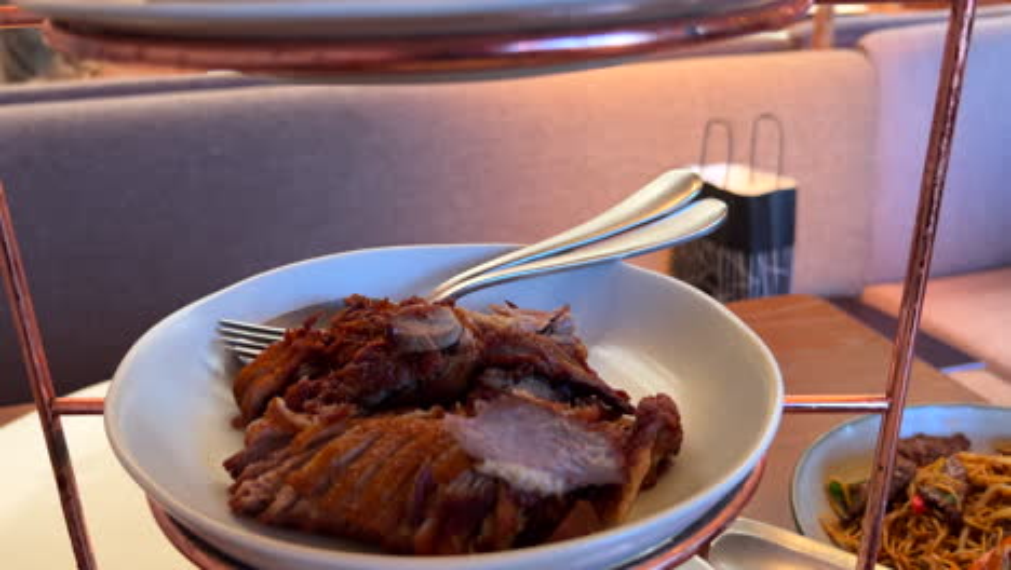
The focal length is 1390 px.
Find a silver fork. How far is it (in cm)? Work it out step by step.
Pixel: (564, 249)
Opposite edges: (227, 344), (720, 201)
Span in pixels = sqrt((720 - 227)^2 + (344 - 201)^2) = 513 px
True span ≈ 18.5 cm
Distance = focal length * true span / span in pixels = 1390 * 18.5 / 513 = 50.1 cm
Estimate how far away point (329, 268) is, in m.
0.518
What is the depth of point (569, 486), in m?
0.396
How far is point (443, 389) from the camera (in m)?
0.439
